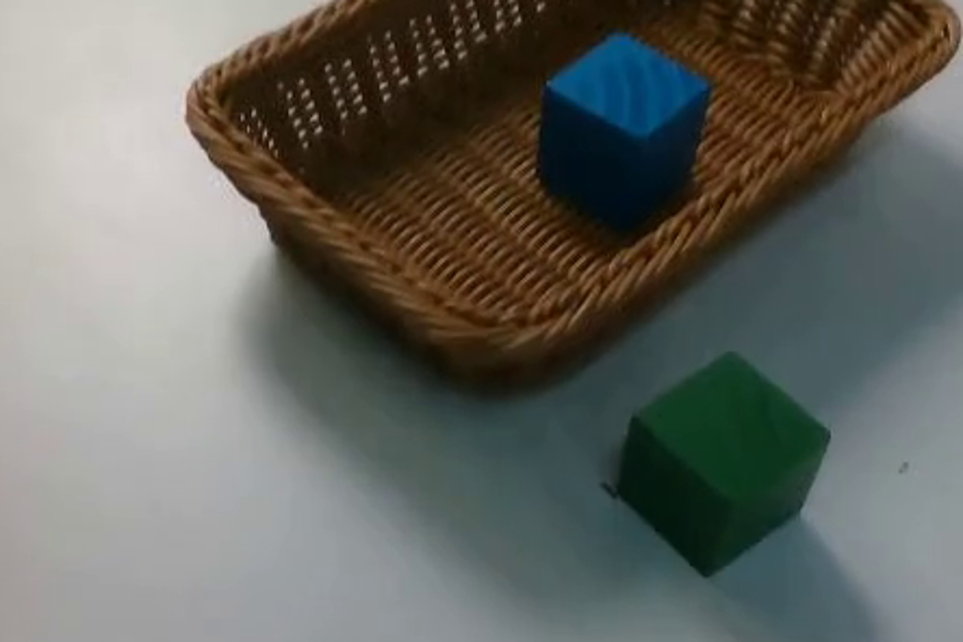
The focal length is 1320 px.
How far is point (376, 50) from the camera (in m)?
0.57
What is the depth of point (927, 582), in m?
0.48
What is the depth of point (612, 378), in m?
0.53
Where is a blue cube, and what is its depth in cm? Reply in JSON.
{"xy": [621, 131], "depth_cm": 51.8}
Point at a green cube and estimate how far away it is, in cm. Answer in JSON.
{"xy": [723, 460], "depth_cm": 44.3}
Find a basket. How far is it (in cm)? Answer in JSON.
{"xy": [384, 265], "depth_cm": 46.8}
